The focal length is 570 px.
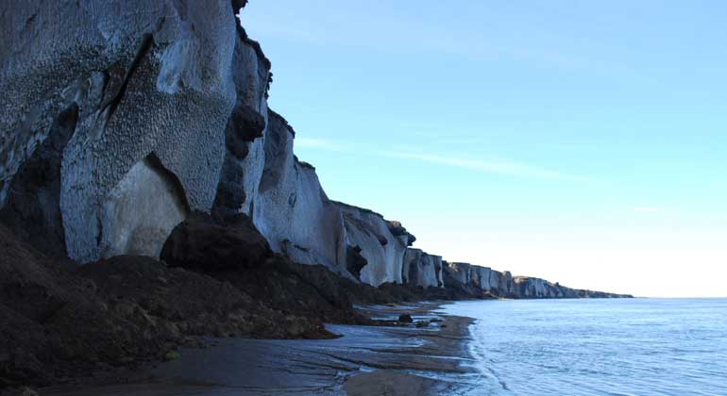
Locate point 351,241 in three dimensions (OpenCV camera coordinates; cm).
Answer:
(-104, 388, 5075)

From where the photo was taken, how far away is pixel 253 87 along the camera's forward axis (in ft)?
72.1

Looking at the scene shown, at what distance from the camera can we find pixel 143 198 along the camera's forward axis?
15.1 m

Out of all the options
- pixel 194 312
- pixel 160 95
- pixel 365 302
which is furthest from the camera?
pixel 365 302

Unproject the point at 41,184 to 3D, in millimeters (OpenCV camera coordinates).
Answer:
(-6314, -268, 11258)

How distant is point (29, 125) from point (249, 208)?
1289 centimetres

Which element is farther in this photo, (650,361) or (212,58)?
(212,58)

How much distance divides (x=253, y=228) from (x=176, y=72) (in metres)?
6.14

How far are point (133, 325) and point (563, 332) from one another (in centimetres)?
1640

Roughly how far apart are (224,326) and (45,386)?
4.95 meters

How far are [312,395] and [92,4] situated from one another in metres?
9.87

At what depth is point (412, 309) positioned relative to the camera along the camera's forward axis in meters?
33.4

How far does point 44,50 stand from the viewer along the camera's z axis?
1051 cm

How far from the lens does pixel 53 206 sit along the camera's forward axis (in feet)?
38.2

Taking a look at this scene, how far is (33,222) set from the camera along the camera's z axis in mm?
11023

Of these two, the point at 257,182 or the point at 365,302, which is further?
the point at 365,302

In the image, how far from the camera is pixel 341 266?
134 ft

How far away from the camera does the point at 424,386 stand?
22.3 ft

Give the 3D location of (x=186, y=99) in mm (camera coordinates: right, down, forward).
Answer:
(-5067, -2824, 16453)

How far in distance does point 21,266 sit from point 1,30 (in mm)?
5263

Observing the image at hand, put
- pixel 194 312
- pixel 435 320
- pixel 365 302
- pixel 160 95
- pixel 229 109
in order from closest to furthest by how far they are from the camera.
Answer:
pixel 194 312
pixel 160 95
pixel 229 109
pixel 435 320
pixel 365 302

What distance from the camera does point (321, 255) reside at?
3772 centimetres

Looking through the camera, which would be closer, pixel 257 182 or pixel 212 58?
pixel 212 58
